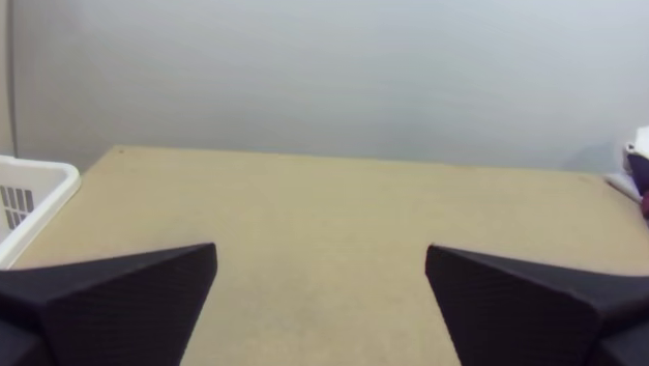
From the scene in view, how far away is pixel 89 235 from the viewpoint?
0.299 metres

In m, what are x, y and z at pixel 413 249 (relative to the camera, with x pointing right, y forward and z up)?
(0.092, 0.357, -0.069)

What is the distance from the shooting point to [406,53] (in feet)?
2.098

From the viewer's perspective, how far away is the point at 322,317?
0.258 m

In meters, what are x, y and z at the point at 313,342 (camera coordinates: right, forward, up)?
(-0.008, 0.235, -0.113)

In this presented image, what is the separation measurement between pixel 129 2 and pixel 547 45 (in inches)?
34.85

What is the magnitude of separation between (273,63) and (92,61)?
374mm

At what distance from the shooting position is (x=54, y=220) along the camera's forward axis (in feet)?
1.003

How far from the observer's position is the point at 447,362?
0.732ft

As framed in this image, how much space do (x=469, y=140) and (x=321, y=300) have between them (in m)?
0.579

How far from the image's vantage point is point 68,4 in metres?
0.518

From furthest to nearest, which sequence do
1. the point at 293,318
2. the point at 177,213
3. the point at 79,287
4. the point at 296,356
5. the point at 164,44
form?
1. the point at 164,44
2. the point at 177,213
3. the point at 293,318
4. the point at 296,356
5. the point at 79,287

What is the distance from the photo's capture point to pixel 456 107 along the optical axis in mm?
693

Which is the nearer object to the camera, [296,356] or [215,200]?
[296,356]

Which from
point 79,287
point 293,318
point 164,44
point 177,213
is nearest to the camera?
point 79,287

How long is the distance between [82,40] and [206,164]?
409mm

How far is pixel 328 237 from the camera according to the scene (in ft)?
1.187

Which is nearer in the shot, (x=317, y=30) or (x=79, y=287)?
(x=79, y=287)

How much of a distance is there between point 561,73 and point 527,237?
0.536 m

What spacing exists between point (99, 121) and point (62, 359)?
734mm

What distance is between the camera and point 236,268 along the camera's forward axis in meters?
0.301

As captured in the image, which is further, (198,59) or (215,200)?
(198,59)

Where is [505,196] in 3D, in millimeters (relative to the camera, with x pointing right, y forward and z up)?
(281, 505, -24)
